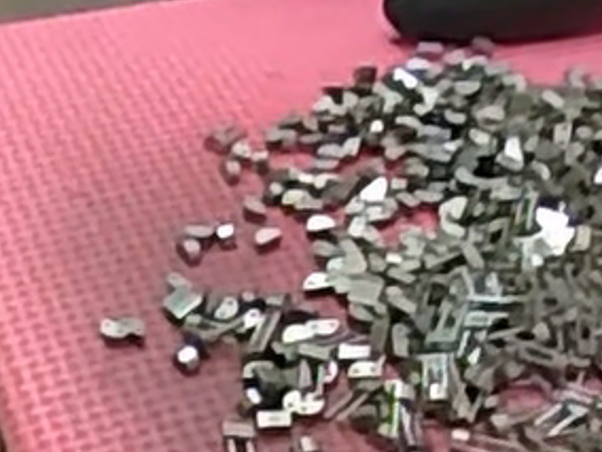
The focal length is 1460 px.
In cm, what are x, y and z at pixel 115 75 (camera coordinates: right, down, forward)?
(-4.7, -3.8, 37.1)

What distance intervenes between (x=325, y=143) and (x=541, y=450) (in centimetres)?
10.6

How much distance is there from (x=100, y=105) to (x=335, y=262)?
8.2 cm

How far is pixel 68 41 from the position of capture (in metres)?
0.386

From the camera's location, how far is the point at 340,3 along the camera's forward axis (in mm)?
408

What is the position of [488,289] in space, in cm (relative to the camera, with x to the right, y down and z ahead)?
(3.9, 1.3, 30.1)

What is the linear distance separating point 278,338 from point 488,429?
0.046m

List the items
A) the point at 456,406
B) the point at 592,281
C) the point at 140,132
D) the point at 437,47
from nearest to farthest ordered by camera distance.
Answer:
the point at 456,406, the point at 592,281, the point at 140,132, the point at 437,47

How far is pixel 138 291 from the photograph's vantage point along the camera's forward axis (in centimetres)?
30.0

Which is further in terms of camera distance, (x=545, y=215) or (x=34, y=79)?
(x=34, y=79)

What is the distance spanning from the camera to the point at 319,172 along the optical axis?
1.106 feet

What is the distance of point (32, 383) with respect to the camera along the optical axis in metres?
0.284

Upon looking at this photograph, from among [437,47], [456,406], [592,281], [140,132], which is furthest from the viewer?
[437,47]

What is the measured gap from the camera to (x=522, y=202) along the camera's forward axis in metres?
0.323

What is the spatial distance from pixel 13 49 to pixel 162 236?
91 millimetres

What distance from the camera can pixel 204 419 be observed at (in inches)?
10.81

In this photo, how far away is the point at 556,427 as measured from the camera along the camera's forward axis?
27.4 cm

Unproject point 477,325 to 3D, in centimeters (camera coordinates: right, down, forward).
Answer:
(3.5, 2.0, 29.2)

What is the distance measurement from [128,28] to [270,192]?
0.278ft

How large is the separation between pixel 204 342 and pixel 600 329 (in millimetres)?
80

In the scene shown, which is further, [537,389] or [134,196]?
[134,196]

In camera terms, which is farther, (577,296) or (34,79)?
(34,79)

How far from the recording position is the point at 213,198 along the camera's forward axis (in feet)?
1.086
